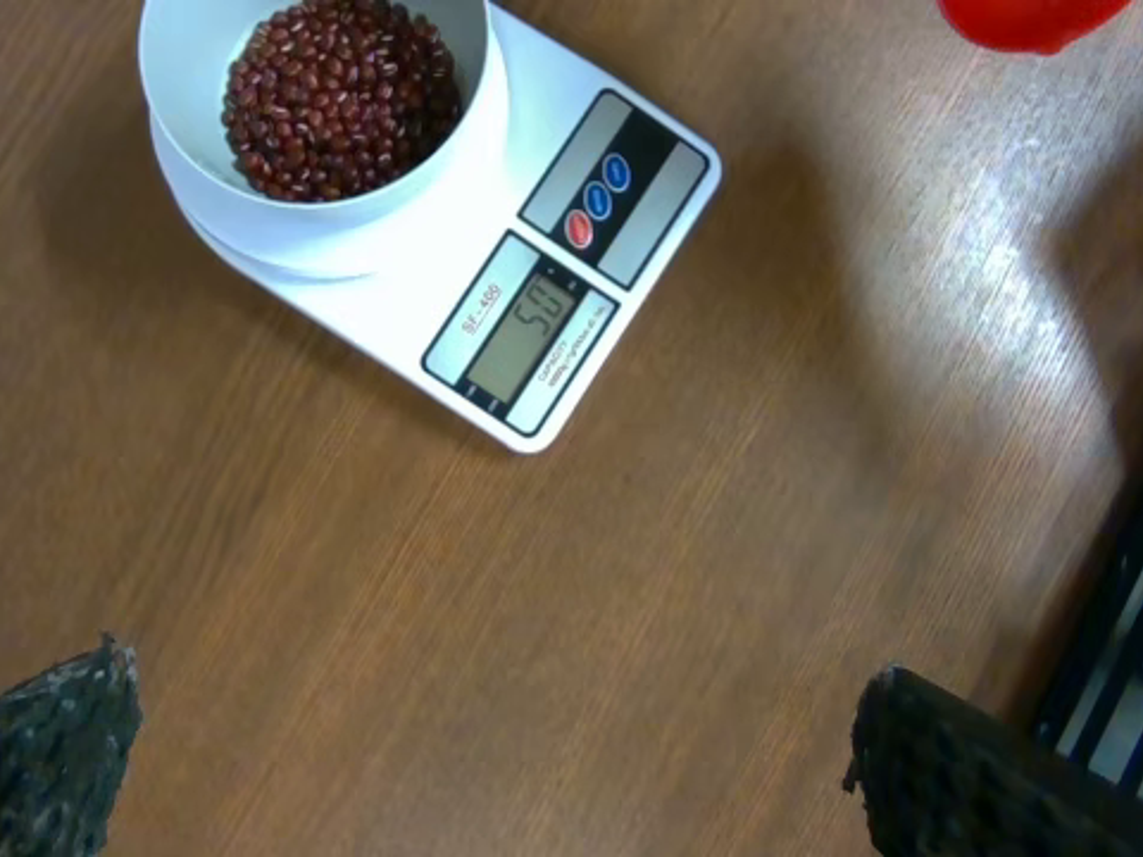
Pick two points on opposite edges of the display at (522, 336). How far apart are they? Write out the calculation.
Physical size ≈ 5.1 cm
Edges: (486, 389), (556, 287)
Apparent size = √((556 - 486)² + (389 - 287)²) = 124 px
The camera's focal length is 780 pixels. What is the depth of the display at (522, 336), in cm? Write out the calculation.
Distance = focal length × physical size / apparent size = 780 × 5.1 / 124 = 32.1 cm
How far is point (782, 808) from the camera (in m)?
0.311
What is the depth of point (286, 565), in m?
0.324
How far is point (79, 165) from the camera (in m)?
0.346
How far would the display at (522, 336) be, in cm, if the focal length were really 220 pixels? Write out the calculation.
Distance = focal length × physical size / apparent size = 220 × 5.1 / 124 = 9.0 cm
